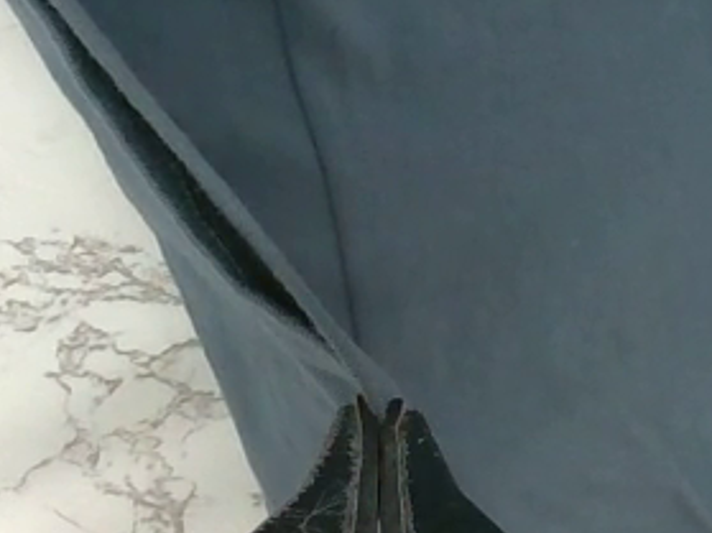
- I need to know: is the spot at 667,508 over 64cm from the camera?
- no
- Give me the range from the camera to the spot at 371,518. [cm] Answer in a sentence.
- Relative to the camera, the spot at 371,518 sits at a depth of 10.1cm.
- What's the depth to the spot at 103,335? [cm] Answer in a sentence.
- The depth of the spot at 103,335 is 26.0cm.
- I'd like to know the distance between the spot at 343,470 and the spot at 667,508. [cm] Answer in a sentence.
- As the crow flies, the spot at 343,470 to the spot at 667,508 is 24.0cm.
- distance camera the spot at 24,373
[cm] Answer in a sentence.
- The spot at 24,373 appears at a camera distance of 25.5cm.
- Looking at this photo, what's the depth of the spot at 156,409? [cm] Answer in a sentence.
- The camera depth at the spot at 156,409 is 26.8cm.
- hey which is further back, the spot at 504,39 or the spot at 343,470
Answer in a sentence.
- Between the spot at 504,39 and the spot at 343,470, the greater distance from the camera belongs to the spot at 504,39.
